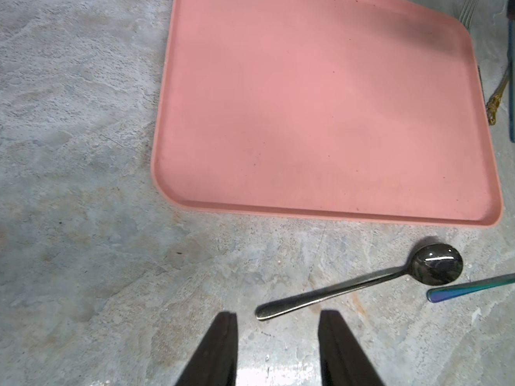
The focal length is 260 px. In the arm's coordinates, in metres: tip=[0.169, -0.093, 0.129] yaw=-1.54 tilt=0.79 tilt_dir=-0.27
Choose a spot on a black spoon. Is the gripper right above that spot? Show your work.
Black spoon: at (358, 284)
Spot straight below the gripper: (235, 284)
Gap right in the picture ≈ 0.111 m
Gap up in the picture ≈ -0.004 m
Picture right, in the arm's axes = (cos(yaw), sin(yaw)) = (cos(-1.54), sin(-1.54)) = (0.031, -1.000)
Picture up, in the arm's axes = (-sin(yaw), cos(yaw)) = (1.000, 0.031)
Move = gap right * picture right + gap up * picture up = 0.111 * (0.031, -1.000) + (-0.004) * (1.000, 0.031) = (-0.001, -0.111) m
Target = tip + move = (0.169, -0.093) + (-0.001, -0.111) = (0.168, -0.204) m
Distance to move = sqrt((-0.001)^2 + (-0.111)^2) = 0.111 m
Lined up (within 0.02 m)? 0.111 >= 0.02, so no
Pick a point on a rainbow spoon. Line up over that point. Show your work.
Rainbow spoon: at (507, 281)
Spot straight below the gripper: (235, 284)
Gap right in the picture ≈ 0.302 m
Gap up in the picture ≈ -0.007 m
Picture right, in the arm's axes = (cos(yaw), sin(yaw)) = (cos(-1.54), sin(-1.54)) = (0.031, -1.000)
Picture up, in the arm's axes = (-sin(yaw), cos(yaw)) = (1.000, 0.031)
Move = gap right * picture right + gap up * picture up = 0.302 * (0.031, -1.000) + (-0.007) * (1.000, 0.031) = (0.002, -0.302) m
Target = tip + move = (0.169, -0.093) + (0.002, -0.302) = (0.171, -0.395) m
Distance to move = sqrt(0.002^2 + (-0.302)^2) = 0.302 m
Lined up before the move (within 0.02 m)? 0.302 >= 0.02, so no
